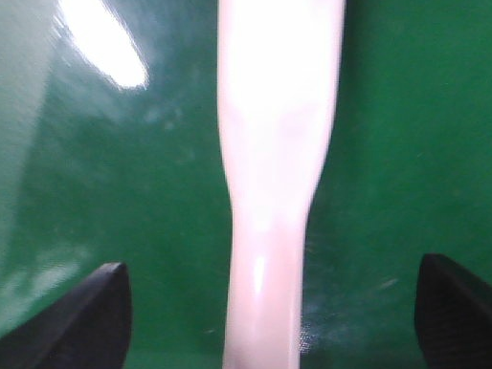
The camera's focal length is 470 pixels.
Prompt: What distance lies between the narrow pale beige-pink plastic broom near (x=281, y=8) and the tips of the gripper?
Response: 8.7 centimetres.

